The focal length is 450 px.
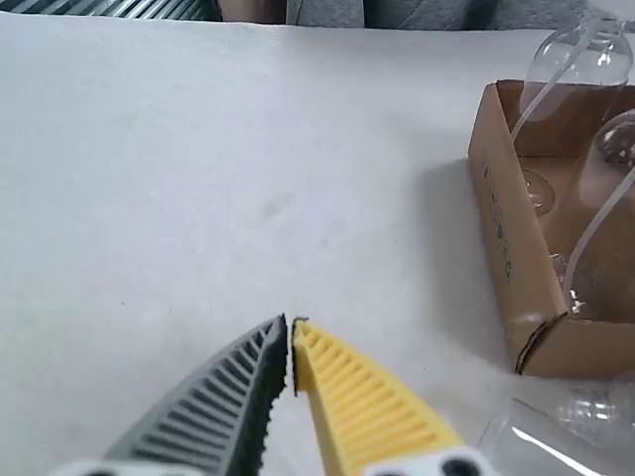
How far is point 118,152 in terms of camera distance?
38.5cm

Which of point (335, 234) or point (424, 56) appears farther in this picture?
point (424, 56)

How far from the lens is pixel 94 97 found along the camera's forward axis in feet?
1.444

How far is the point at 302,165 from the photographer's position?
1.200 ft

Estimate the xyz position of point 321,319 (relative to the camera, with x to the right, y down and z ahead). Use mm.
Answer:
(2, 49, 277)

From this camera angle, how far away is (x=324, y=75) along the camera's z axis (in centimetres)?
45.1

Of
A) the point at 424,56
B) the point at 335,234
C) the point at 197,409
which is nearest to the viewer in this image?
the point at 197,409

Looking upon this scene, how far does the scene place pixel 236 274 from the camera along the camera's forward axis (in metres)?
0.298

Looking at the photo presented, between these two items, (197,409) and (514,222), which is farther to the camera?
(514,222)

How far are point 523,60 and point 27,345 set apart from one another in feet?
1.658

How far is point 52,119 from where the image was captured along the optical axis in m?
0.421

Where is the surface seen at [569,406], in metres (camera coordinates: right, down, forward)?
(0.132, 0.088, 0.238)

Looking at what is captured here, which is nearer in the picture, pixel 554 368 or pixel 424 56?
pixel 554 368

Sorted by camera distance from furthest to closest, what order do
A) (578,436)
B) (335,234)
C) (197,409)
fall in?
(335,234) → (578,436) → (197,409)

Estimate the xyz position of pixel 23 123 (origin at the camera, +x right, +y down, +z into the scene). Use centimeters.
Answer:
(-27.6, -10.9, 42.0)

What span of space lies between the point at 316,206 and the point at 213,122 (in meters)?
0.143

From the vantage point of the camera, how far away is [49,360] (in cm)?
26.3

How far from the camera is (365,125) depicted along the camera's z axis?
1.304 feet

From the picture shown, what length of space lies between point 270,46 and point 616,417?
1.476 feet

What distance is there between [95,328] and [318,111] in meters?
0.259

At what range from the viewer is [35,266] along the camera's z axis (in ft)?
1.013

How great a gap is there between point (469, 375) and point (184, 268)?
0.191m

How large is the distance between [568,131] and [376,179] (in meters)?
0.160
